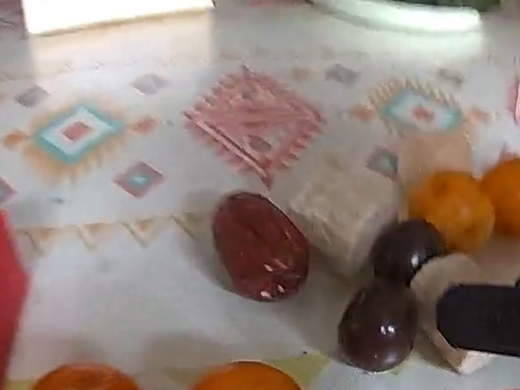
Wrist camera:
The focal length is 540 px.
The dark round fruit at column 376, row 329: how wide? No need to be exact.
2 centimetres.
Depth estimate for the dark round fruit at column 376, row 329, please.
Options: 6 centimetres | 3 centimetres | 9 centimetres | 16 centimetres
16 centimetres
